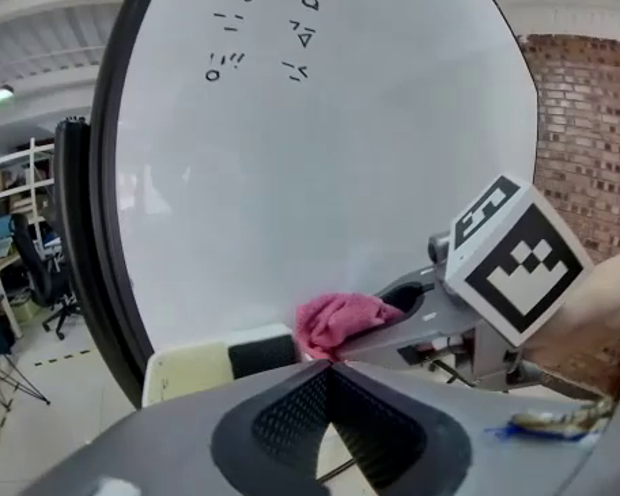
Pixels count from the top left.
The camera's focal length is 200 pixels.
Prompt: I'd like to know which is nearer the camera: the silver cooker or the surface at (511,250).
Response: Silver cooker not visible

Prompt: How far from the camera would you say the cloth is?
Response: 161 mm

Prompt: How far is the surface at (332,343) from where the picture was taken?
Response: 167 mm

